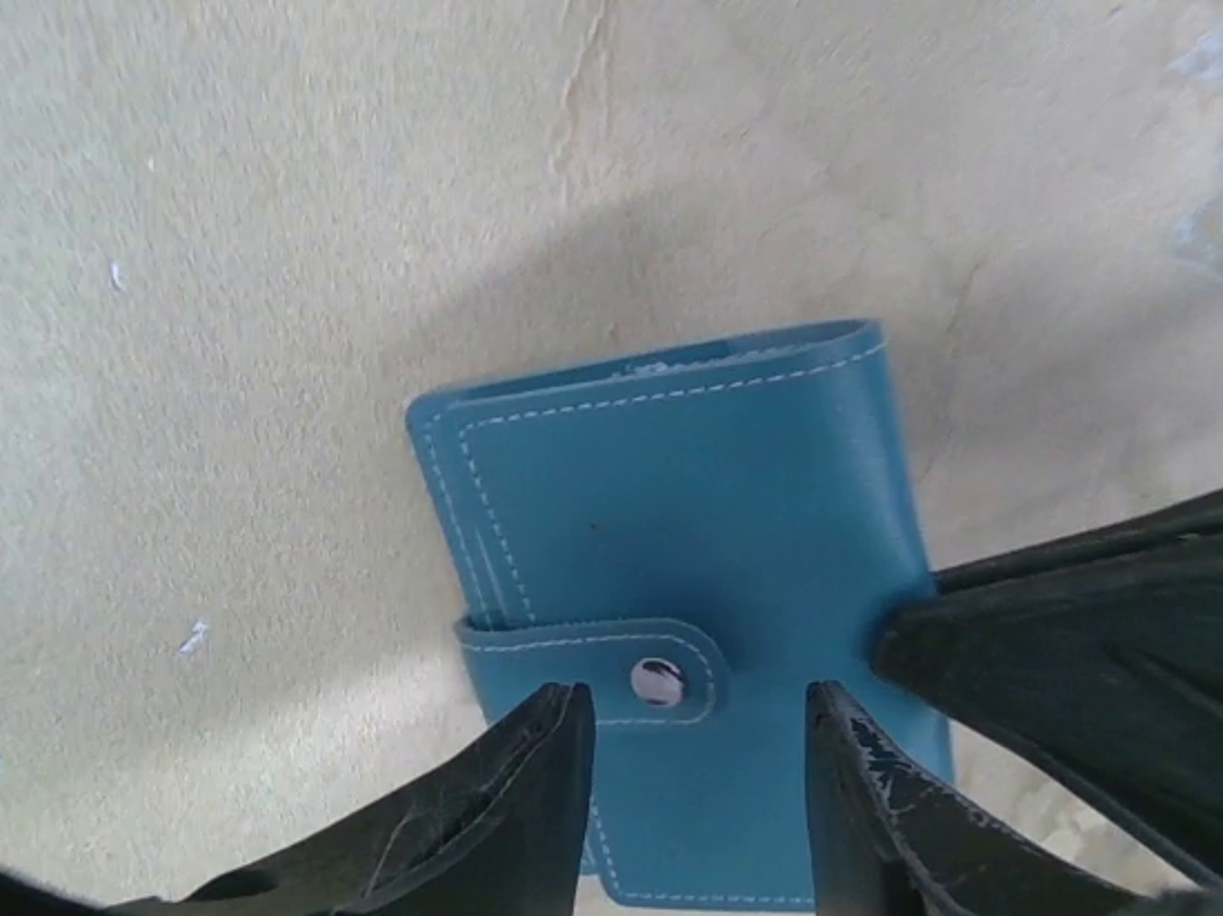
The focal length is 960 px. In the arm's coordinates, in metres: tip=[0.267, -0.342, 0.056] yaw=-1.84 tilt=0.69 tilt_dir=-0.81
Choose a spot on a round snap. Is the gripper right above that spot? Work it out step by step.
Round snap: at (657, 679)
Going straight down, the gripper lands at: (671, 676)
Error right in the picture ≈ -0.002 m
Error up in the picture ≈ -0.001 m
Picture right, in the arm's axes = (cos(yaw), sin(yaw)) = (cos(-1.84), sin(-1.84)) = (-0.266, -0.964)
Picture up, in the arm's axes = (-sin(yaw), cos(yaw)) = (0.964, -0.266)
Move = error right * picture right + error up * picture up = -0.002 * (-0.266, -0.964) + (-0.001) * (0.964, -0.266) = (0.000, 0.002) m
New position = tip + move = (0.267, -0.342) + (0.000, 0.002) = (0.267, -0.340) m
Distance to move = sqrt(0.000^2 + 0.002^2) = 0.002 m
Lined up (within 0.02 m)? 0.002 < 0.02, so yes
